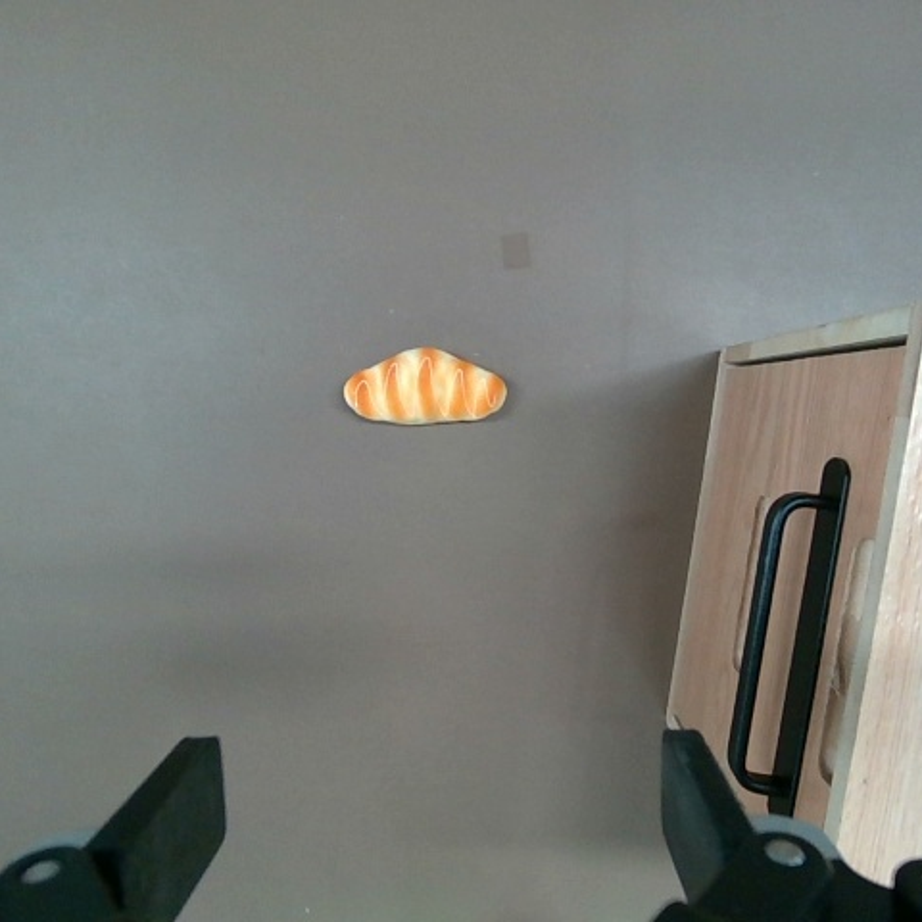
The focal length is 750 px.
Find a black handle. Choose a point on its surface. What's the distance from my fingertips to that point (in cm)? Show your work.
Where the fingertips would meet: at (438, 711), depth ≈ 16.3 cm
Black handle: at (780, 786), depth ≈ 40.7 cm
Forward = object depth - fingertip depth = 40.7 - 16.3 = 24.4 cm
Right of the fingertips ≈ 17.0 cm
Down from the fingertips ≈ 12.0 cm
Total distance = sqrt(forward^2 + right^2 + down^2) = sqrt(24.4^2 + 17.0^2 + 12.0^2) = 32.1 cm
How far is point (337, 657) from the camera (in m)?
0.68
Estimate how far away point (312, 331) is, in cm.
64.7
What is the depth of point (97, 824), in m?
0.70
